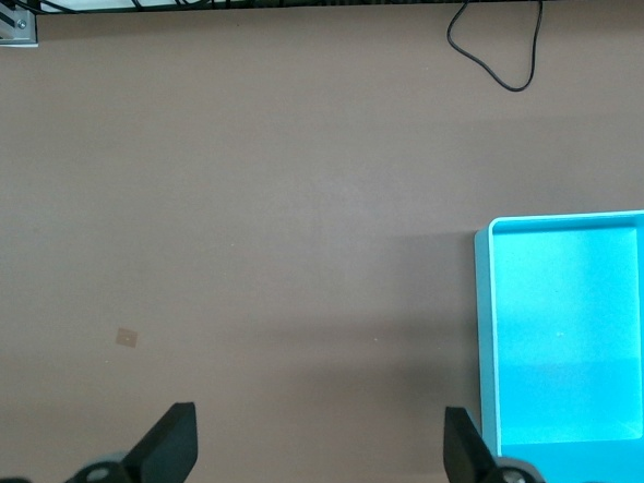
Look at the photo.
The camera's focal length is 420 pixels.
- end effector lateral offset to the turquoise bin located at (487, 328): 0.183 metres to the right
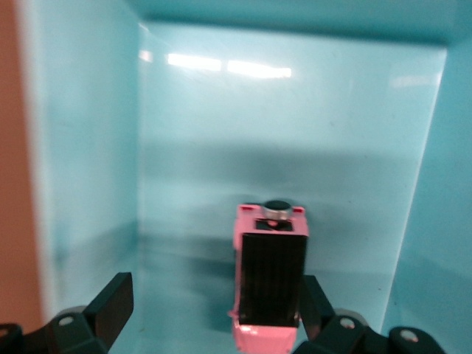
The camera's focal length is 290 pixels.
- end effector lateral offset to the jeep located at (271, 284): 0.033 metres to the right
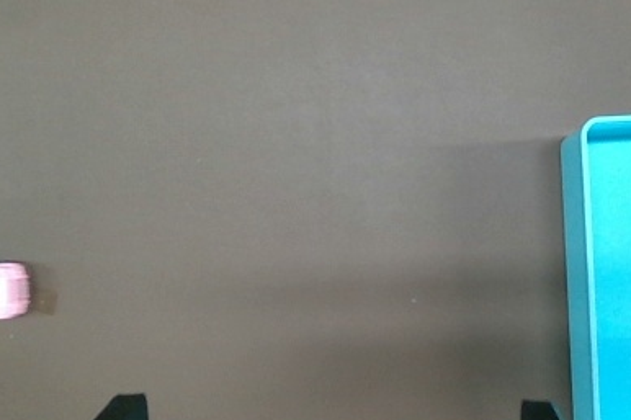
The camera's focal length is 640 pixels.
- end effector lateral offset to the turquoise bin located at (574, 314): 0.183 metres to the right
